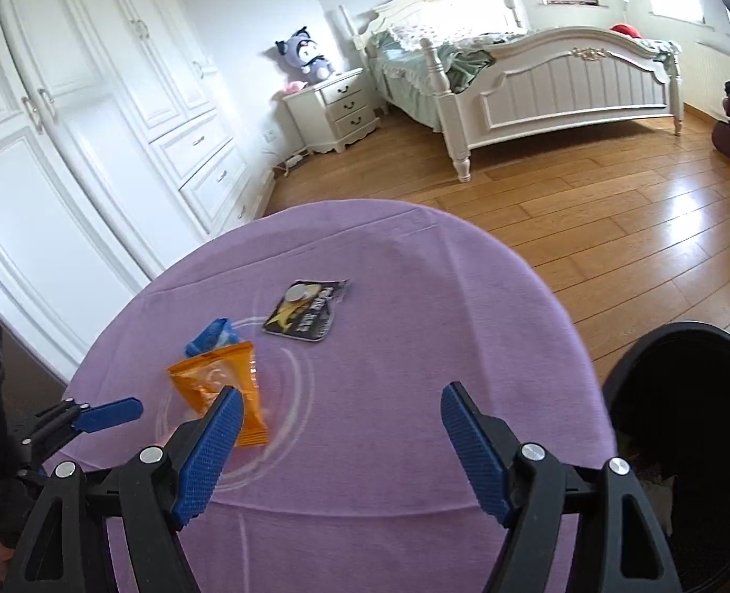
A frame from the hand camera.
From where the picture was taken, point (x=353, y=122) is about 95.0 inches away.
From where the picture was taken, point (x=250, y=115) is about 87.4 inches away.
From where the picture was taken, point (x=578, y=132) is about 59.7 inches away.
